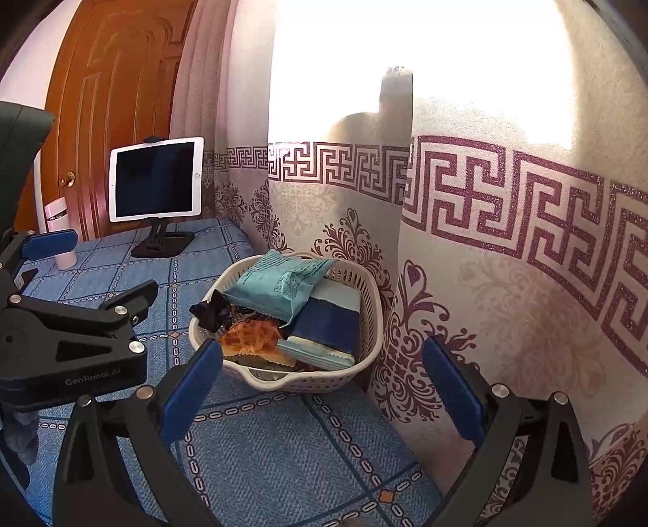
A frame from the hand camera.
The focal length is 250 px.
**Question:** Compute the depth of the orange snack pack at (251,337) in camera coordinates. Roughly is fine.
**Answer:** 200 millimeters

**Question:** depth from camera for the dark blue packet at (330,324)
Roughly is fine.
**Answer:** 200 millimeters

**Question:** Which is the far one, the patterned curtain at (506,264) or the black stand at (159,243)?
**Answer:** The black stand

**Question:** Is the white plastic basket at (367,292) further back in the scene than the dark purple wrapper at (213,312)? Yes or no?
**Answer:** Yes

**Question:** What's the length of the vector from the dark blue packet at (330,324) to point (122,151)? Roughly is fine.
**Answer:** 564 millimeters

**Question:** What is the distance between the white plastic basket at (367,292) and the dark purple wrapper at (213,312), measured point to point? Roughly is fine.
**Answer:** 156 millimeters

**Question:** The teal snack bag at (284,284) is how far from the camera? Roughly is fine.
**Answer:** 195 millimeters

